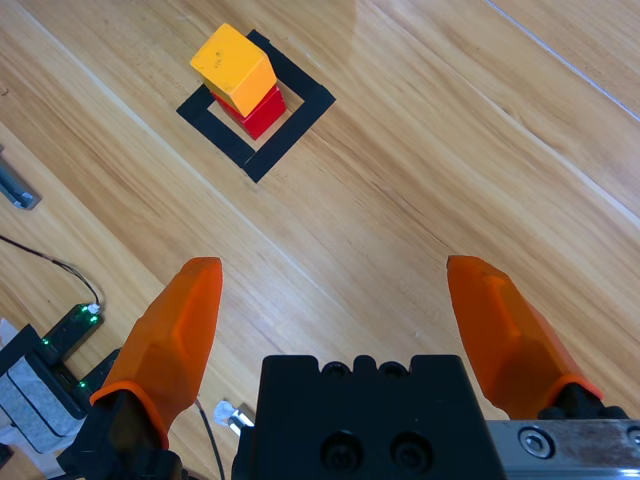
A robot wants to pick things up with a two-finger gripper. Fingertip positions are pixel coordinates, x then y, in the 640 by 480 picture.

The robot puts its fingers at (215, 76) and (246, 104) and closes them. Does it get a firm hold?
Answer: No

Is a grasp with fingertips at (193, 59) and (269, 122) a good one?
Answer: Yes

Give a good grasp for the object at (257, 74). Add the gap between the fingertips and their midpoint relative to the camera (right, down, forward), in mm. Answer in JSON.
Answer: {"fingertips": [[213, 111], [272, 57]], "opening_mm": 61, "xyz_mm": [-58, -125, 297]}

